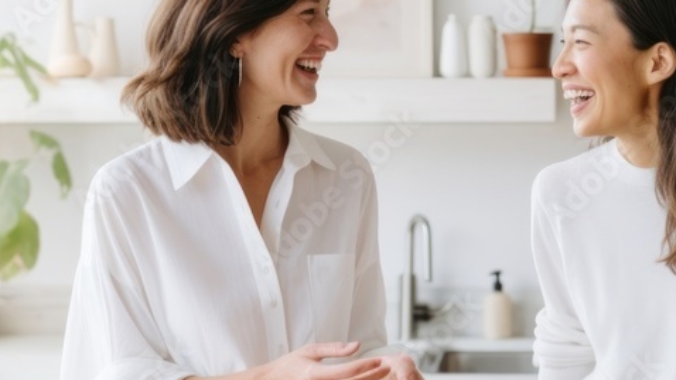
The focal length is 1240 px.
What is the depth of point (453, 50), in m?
3.434
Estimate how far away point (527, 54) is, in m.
3.406
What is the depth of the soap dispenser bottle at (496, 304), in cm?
347.9
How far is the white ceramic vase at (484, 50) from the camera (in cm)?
342.2
